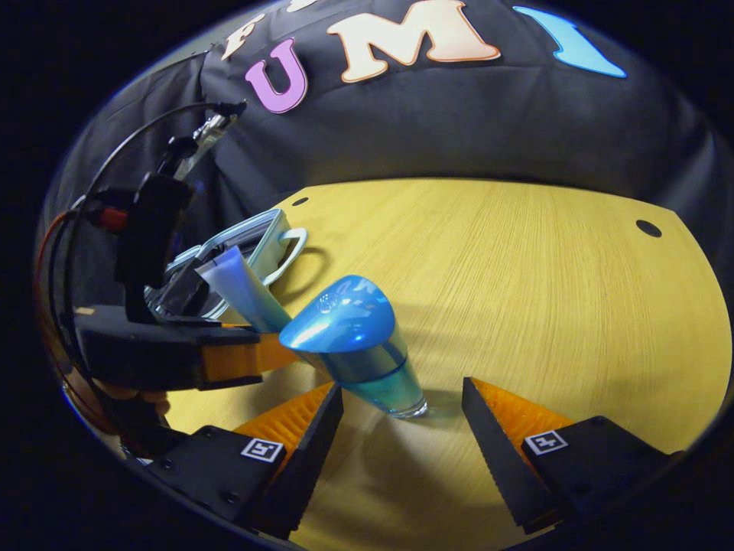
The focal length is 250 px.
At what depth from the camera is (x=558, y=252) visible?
0.803ft

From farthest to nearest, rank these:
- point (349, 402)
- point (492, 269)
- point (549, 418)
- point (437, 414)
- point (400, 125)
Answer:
point (400, 125) → point (492, 269) → point (349, 402) → point (437, 414) → point (549, 418)

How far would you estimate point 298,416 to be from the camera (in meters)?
0.105

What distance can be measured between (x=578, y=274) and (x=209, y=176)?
4.436 feet

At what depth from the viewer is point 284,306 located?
0.341m

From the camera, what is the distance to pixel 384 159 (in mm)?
583

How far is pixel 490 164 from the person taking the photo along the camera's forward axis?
44.0 cm

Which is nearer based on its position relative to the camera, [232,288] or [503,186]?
[232,288]

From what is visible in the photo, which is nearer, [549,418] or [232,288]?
[549,418]

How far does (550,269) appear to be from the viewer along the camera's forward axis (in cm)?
23.1

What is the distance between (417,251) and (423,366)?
19.2 centimetres

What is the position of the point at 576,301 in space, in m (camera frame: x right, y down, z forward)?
(0.217, 0.029, 0.185)

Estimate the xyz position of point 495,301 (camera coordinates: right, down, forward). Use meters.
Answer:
(0.132, 0.031, 0.228)

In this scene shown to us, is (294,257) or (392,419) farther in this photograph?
(294,257)

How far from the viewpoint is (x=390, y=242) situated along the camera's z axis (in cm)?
37.9

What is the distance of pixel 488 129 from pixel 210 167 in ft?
3.849

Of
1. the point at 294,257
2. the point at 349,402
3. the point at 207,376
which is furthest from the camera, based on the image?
the point at 294,257

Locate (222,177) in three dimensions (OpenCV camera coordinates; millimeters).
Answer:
(-727, -537, 959)

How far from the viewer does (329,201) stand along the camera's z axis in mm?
638

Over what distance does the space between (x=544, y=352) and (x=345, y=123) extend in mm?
697

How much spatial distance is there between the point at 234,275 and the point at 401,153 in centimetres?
54.3

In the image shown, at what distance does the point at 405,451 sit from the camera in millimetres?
142

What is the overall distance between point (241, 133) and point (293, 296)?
0.904 meters
